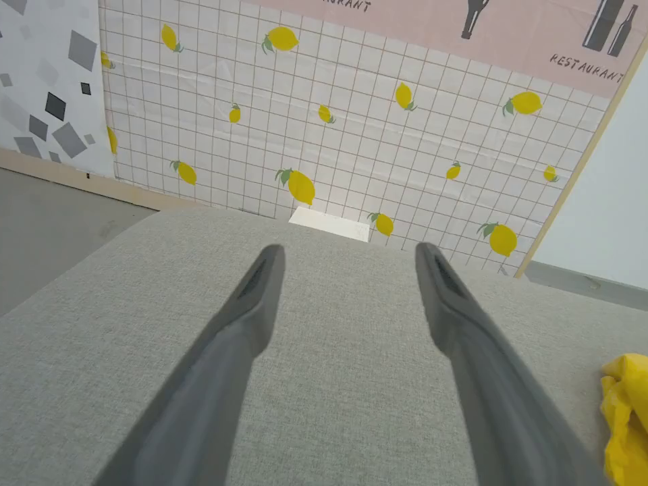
The vector from the lemon-print wall panel located at 344,122 to the point at 608,254 has a length of 1.022 metres.
The z-distance from the camera to the point at 322,210 is 0.961 metres.
Looking through the camera, the lemon-print wall panel located at 344,122 is about 0.823 metres away.
